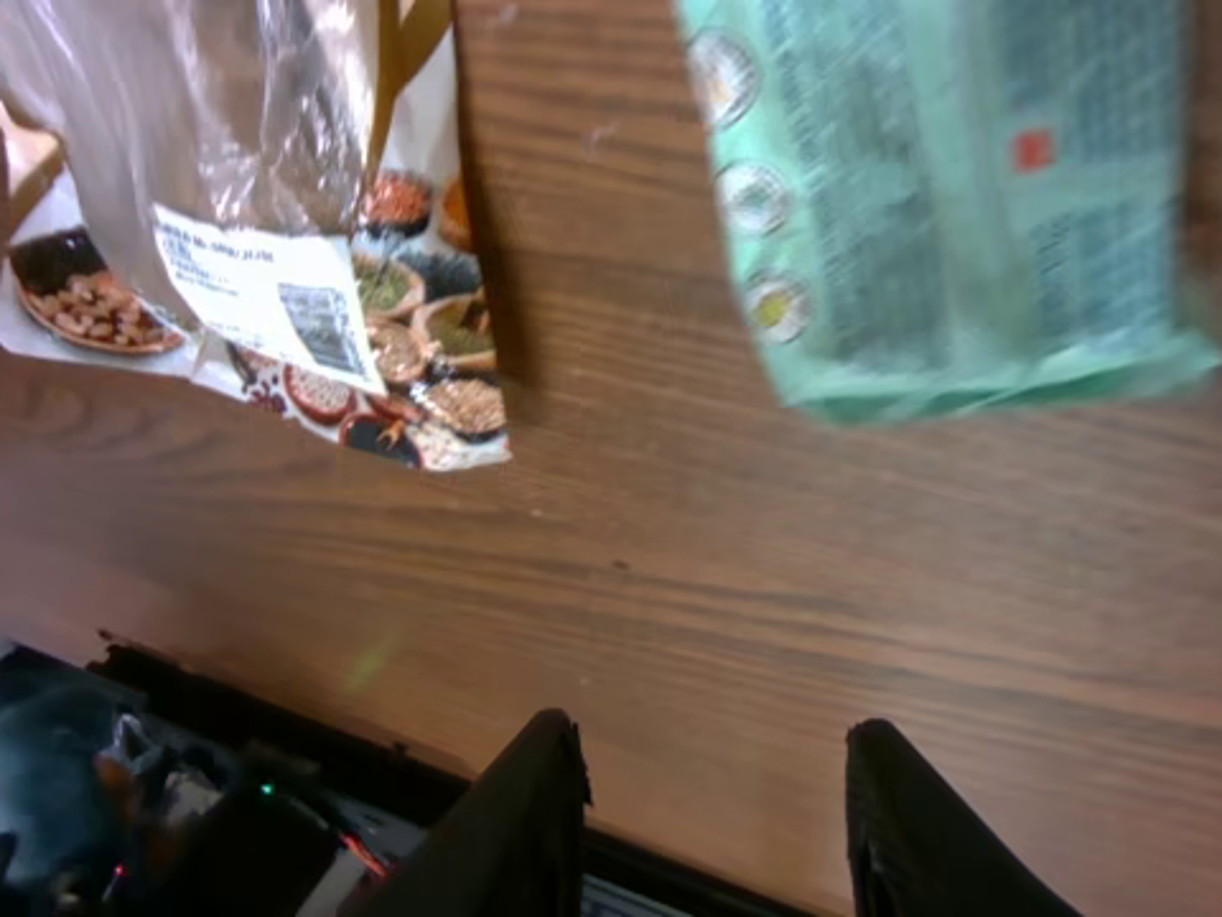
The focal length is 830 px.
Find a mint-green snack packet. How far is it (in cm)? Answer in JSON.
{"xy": [950, 131], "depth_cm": 11.6}
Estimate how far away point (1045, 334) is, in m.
0.126
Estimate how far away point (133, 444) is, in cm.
31.9
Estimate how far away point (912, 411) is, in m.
0.147
